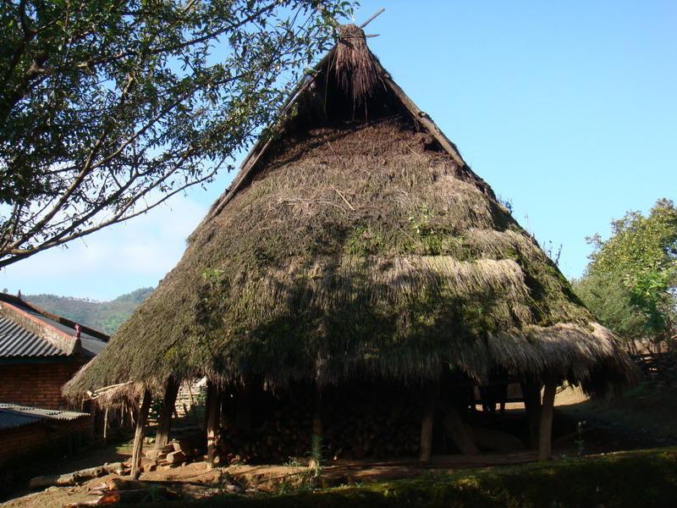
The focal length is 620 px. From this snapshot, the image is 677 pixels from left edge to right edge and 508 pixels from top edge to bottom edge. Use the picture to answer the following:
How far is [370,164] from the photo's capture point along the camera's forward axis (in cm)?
1220

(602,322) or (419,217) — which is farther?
(602,322)

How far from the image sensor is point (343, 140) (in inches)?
509

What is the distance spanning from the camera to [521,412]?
16.7 m

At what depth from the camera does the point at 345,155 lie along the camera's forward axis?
12555 millimetres

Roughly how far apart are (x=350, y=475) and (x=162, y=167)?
16.8ft

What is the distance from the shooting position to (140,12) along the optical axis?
6266 mm

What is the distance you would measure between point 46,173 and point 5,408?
29.1 ft

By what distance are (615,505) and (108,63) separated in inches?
279

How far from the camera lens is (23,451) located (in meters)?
13.6

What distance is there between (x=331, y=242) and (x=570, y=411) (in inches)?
501

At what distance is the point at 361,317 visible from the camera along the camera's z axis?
901 centimetres

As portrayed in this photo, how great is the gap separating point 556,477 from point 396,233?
504cm

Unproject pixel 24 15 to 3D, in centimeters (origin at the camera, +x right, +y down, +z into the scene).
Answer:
(-277, -211, 546)

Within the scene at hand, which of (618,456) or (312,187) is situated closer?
(618,456)

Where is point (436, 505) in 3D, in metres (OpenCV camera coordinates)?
(0.88, 2.26, 5.55)

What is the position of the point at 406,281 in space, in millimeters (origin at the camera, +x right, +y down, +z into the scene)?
(1028, 415, 9320)

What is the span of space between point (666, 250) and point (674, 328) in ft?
35.7

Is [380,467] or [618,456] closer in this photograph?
[618,456]

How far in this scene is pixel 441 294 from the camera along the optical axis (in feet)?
30.4

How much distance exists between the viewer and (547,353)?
8562 mm

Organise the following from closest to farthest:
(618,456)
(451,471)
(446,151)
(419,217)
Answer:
(618,456) < (451,471) < (419,217) < (446,151)

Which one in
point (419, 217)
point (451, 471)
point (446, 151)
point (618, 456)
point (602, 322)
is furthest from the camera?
point (602, 322)
